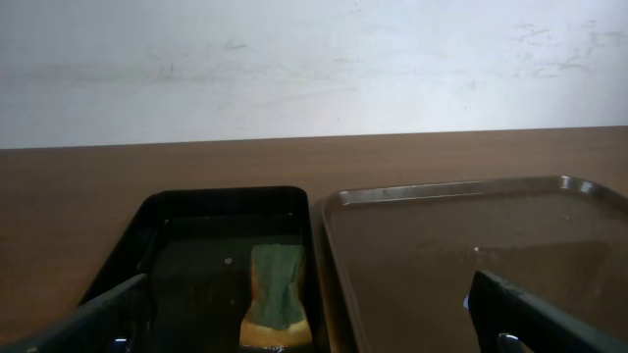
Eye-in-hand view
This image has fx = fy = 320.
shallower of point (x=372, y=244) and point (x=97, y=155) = point (x=372, y=244)
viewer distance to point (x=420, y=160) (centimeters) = 54.5
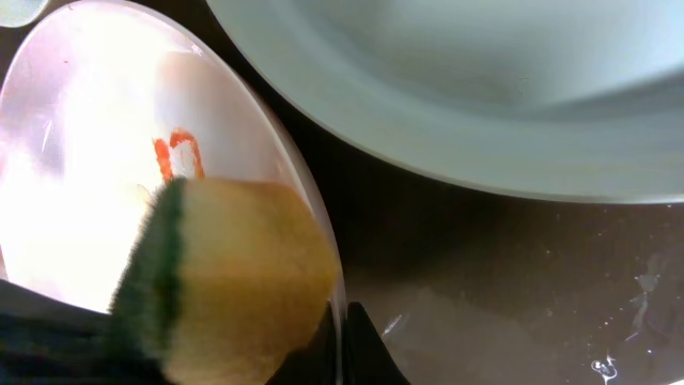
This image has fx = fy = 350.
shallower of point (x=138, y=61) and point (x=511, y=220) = point (x=511, y=220)
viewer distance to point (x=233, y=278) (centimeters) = 8.4
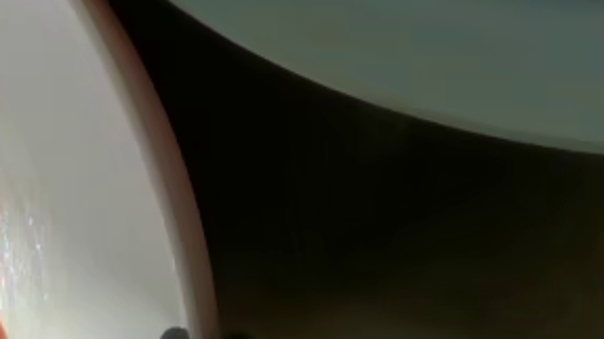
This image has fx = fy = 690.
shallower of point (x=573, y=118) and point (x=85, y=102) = point (x=573, y=118)
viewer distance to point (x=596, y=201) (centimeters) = 9.3
